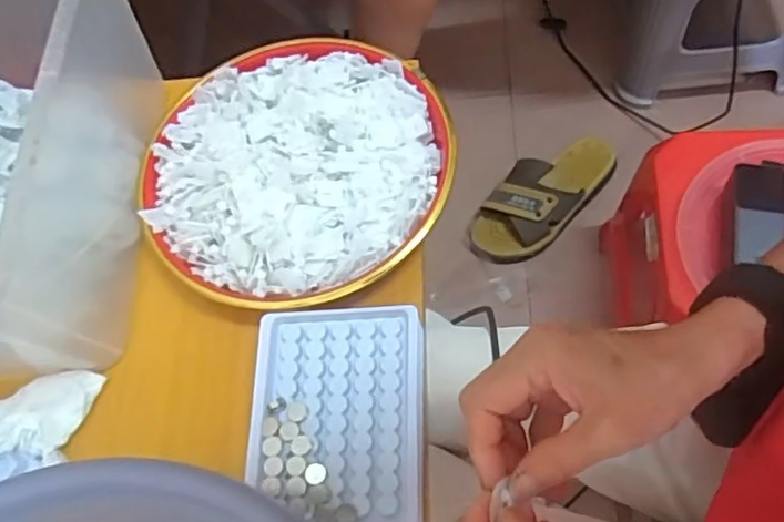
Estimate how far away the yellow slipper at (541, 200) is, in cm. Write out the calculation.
Edges: (594, 137), (483, 258)
Physical span across the view ≈ 25.1 cm
Span in pixels = √((594 - 483)² + (258 - 137)²) = 164 px
Focal length ≈ 660 px
Depth = focal length × physical span / span in pixels = 660 × 25.1 / 164 = 101.0 cm
